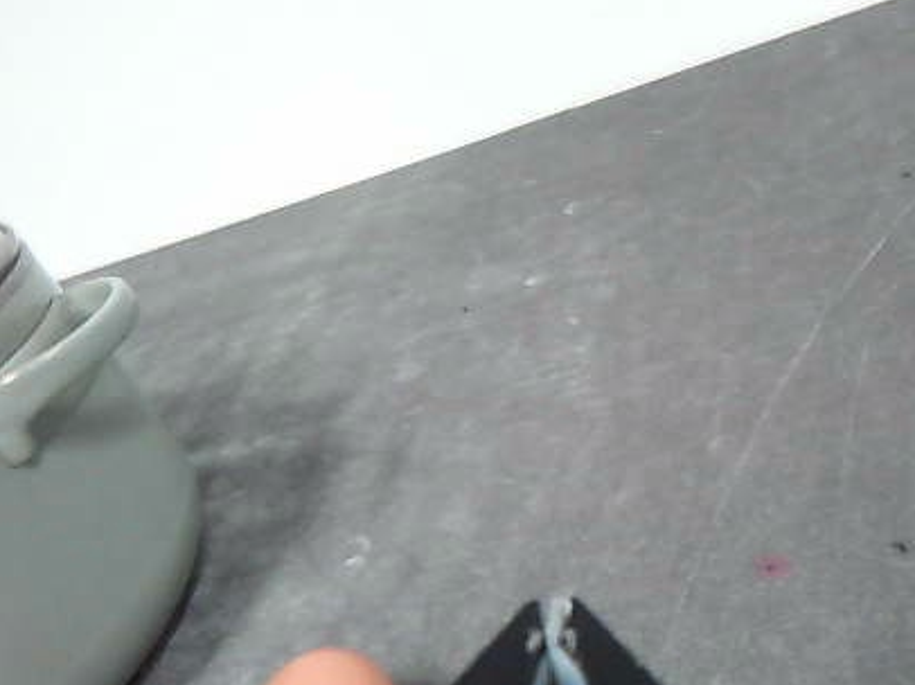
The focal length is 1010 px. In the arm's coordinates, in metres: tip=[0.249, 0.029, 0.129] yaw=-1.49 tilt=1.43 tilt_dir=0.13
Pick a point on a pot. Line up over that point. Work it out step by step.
Pot: at (7, 499)
Spot straight below the gripper: below the image
Gap right in the image ≈ -0.178 m
Gap up in the image ≈ 0.147 m
Image right, in the arm's axes = (cos(yaw), sin(yaw)) = (cos(-1.49), sin(-1.49)) = (0.081, -0.997)
Image up, in the arm's axes = (-sin(yaw), cos(yaw)) = (0.997, 0.081)
Move = gap right · image right + gap up · image up = -0.178 · (0.081, -0.997) + 0.147 · (0.997, 0.081) = (0.132, 0.189) m
Goal = tip + move = (0.249, 0.029) + (0.132, 0.189) = (0.381, 0.218) m
Length of the move = √(0.132² + 0.189²) = 0.231 m
Lined up before moving (within 0.02 m)? 0.231 ≥ 0.02, so no
